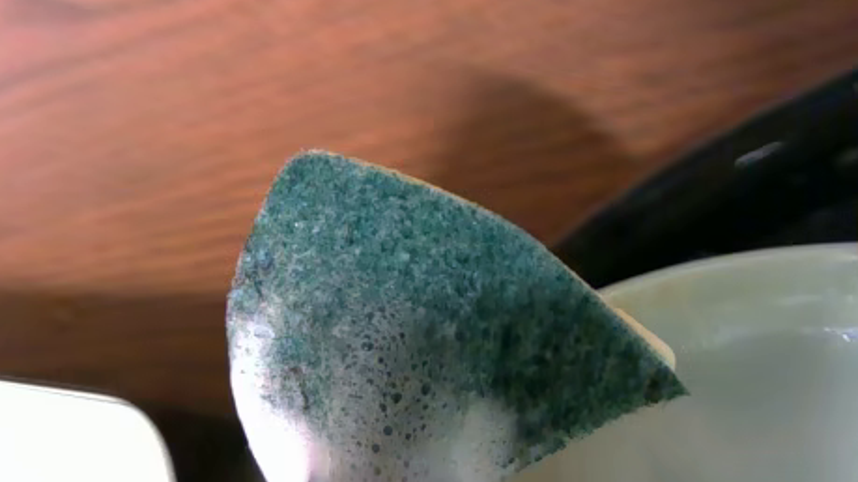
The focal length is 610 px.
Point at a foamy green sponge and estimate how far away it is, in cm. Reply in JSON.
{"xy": [429, 354], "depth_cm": 8.3}
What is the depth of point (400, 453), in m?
0.08
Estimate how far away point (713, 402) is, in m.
0.10
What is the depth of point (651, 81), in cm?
12.8
